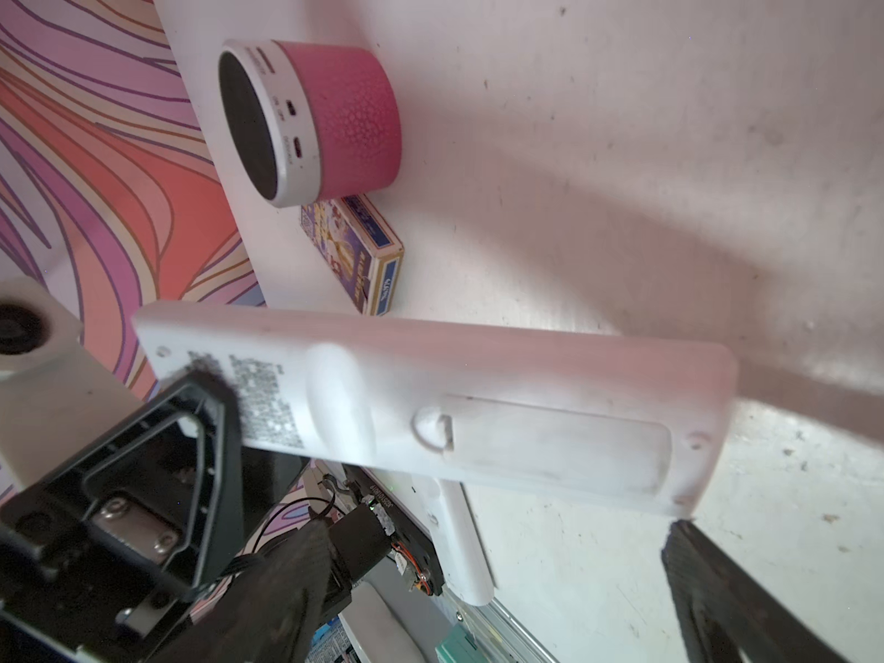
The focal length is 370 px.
What's the along-axis gap between the gripper tips and the battery cover at [554, 443]? (in millimeters) No need to be exact.
11
Report fingertip-to-white remote control at [425, 401] range. (in millimeters) No need to be exact.
38
Relative to my gripper, is the battery cover at [554, 443] on the left or the right?
right
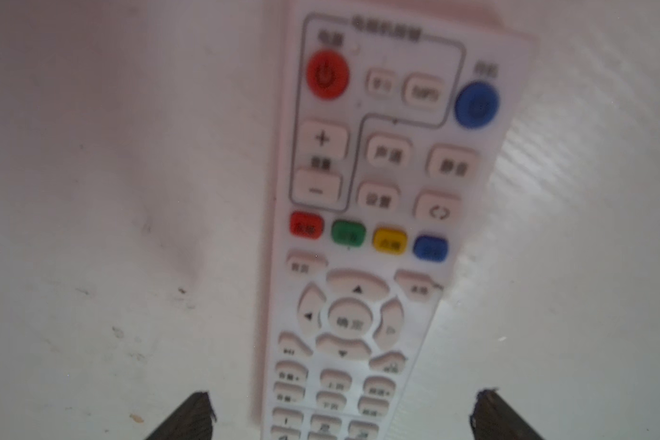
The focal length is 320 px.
What's the along-axis gap between the gripper tips and the short remote at [373, 238]? (in millimeters) No need to be exact.
9
